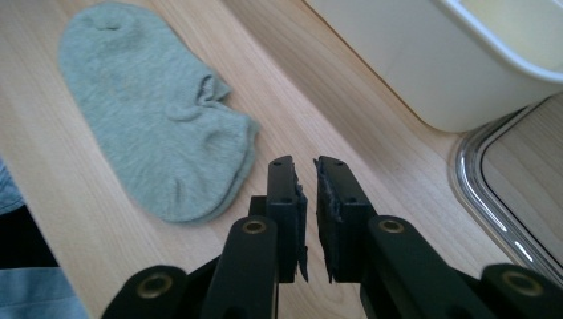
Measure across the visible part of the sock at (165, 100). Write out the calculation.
Physical size ≈ 8.4 cm
Opposite edges: (102, 149), (207, 68)
Size in pixels = √((207 − 102)² + (149 − 68)²) = 133 px
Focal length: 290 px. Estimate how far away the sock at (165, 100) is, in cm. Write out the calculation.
Distance from the camera = focal length × physical size / size in pixels = 290 × 8.4 / 133 = 18.3 cm
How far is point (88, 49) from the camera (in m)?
0.182
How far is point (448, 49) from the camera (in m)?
0.118
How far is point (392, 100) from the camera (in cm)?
17.8
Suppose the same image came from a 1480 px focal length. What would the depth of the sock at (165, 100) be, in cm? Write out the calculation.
Distance from the camera = focal length × physical size / size in pixels = 1480 × 8.4 / 133 = 93.5 cm
